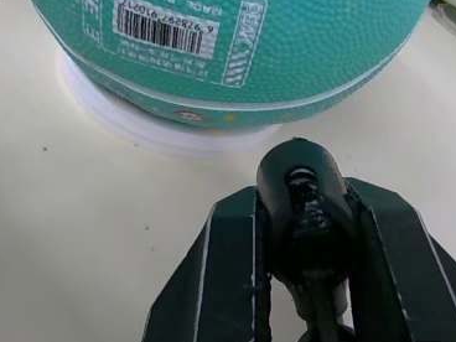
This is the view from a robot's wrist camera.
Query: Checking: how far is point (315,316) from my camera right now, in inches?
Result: The camera is 3.4 in from point (315,316).
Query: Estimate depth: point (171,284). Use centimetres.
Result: It's about 7.2 cm away.
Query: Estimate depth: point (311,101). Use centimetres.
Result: 16.9 cm.
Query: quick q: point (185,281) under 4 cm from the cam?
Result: no
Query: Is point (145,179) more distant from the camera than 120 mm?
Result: yes
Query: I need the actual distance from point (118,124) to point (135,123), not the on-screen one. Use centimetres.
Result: Roughly 0.9 cm in a straight line.
